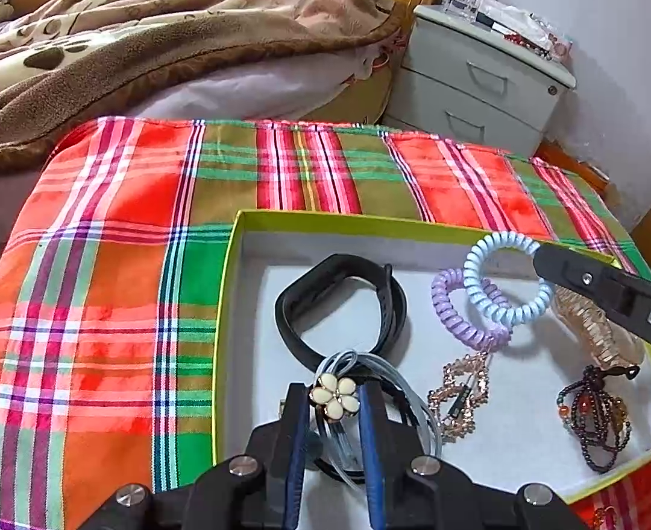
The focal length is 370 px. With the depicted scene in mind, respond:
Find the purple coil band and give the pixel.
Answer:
[449, 309]

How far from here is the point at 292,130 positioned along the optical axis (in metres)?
0.294

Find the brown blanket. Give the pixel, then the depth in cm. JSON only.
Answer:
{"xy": [97, 34], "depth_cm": 52.2}

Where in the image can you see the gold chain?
[459, 396]

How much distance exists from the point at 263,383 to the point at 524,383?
138 millimetres

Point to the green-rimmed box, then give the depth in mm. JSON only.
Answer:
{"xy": [228, 270], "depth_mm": 154}

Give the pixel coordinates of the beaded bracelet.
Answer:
(594, 424)

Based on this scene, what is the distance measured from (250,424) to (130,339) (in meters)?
0.068

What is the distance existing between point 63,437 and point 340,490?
11.8 cm

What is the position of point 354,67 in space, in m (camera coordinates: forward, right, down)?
(0.647, 0.053, -0.384)

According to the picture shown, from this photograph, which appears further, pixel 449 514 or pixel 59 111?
pixel 59 111

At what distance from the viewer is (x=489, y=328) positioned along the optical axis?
19.1 centimetres

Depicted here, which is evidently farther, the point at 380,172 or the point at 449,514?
the point at 380,172

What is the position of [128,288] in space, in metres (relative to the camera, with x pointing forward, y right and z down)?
(0.168, -0.100, 0.010)

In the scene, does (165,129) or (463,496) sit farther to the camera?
(165,129)

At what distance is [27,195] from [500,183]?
0.449 meters

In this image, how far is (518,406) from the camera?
16.3 centimetres

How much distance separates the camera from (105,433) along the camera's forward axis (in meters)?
0.121

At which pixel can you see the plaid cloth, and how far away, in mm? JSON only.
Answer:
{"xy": [97, 276], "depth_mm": 168}

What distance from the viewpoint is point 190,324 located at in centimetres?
16.4

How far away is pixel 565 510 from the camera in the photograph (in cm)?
5.1

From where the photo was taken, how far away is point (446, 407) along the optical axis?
156mm

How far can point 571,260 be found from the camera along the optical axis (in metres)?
0.147
